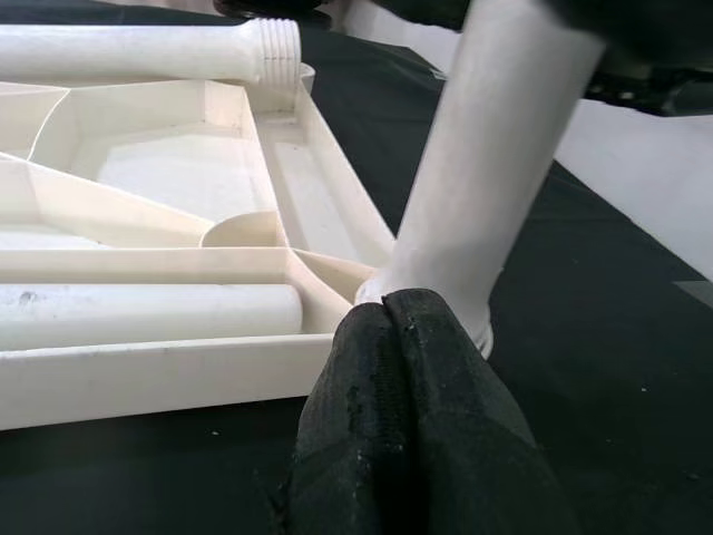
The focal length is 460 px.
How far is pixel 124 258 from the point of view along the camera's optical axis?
0.537ft

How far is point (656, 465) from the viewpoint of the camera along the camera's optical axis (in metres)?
0.207

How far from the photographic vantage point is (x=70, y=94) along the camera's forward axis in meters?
0.273

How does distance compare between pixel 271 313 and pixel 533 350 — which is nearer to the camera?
pixel 271 313

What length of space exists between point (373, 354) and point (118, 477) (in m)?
0.123

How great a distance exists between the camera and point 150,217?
0.200 m

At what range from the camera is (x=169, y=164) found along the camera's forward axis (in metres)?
0.280

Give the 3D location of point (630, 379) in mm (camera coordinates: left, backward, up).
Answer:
(-142, -239, -56)

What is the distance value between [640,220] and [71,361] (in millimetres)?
443

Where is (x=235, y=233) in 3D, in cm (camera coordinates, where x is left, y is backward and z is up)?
(5.5, -19.5, 1.7)

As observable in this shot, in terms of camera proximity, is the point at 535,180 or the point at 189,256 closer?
the point at 535,180

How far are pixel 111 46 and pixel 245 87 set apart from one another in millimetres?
90

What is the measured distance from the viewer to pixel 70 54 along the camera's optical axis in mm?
296

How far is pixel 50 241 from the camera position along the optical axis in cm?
20.9

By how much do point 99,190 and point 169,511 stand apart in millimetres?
140

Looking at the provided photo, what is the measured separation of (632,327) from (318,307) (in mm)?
214

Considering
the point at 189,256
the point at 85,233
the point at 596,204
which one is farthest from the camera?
the point at 596,204

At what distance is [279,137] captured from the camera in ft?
1.114

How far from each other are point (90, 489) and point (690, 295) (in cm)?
37.7

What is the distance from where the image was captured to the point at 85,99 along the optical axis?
28.0 centimetres

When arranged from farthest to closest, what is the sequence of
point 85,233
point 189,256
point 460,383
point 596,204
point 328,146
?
point 596,204, point 328,146, point 85,233, point 189,256, point 460,383

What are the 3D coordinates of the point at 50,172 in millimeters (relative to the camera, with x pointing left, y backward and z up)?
(144, -206, 47)
